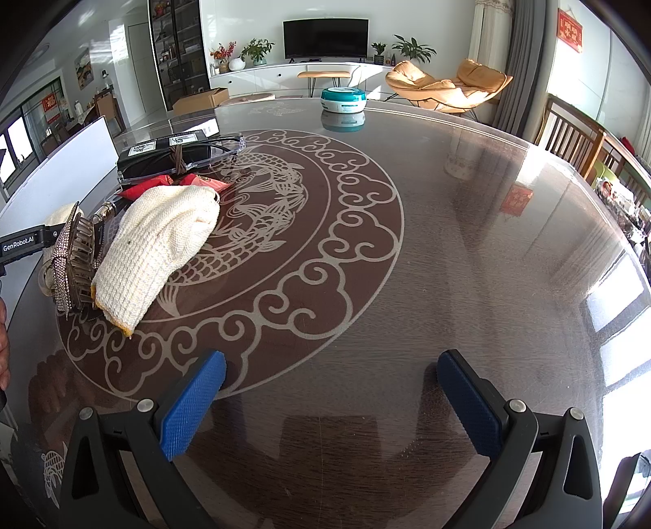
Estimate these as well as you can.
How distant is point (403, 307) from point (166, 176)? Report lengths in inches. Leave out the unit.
8.8
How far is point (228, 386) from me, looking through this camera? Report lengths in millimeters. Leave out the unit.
108
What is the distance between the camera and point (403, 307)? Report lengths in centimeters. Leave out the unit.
13.5
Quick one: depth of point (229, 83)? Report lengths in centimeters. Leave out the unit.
196.9
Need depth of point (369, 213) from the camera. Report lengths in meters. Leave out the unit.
0.181
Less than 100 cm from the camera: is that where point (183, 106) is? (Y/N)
N.
